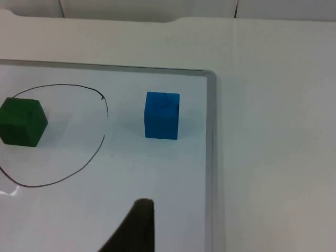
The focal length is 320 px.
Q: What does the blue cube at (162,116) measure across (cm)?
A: 4.7
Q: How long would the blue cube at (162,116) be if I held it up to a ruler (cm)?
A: 6.8
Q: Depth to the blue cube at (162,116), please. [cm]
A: 44.2
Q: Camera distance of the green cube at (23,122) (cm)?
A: 43.4
